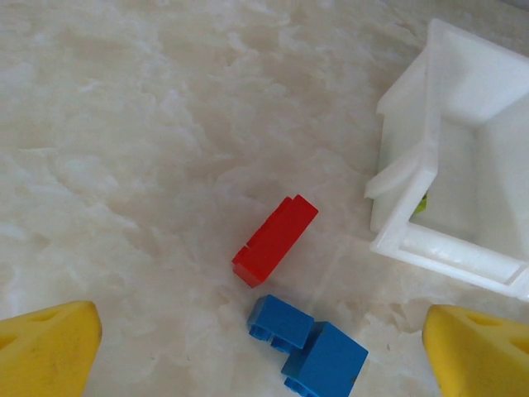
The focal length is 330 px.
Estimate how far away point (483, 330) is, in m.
0.073
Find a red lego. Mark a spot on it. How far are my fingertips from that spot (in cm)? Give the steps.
Where the fingertips would meet: pixel (261, 320), depth ≈ 9.4 cm
Red lego: pixel (276, 239), depth ≈ 20.9 cm
Ahead = object depth − fingertip depth = 20.9 − 9.4 = 11.5 cm
Right of the fingertips ≈ 1.0 cm
Down from the fingertips ≈ -1.0 cm
Total distance = √(ahead² + right² + down²) = √(11.5² + 1.0² + (-1.0)²) = 11.6 cm
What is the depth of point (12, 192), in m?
0.214
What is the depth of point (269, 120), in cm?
27.9
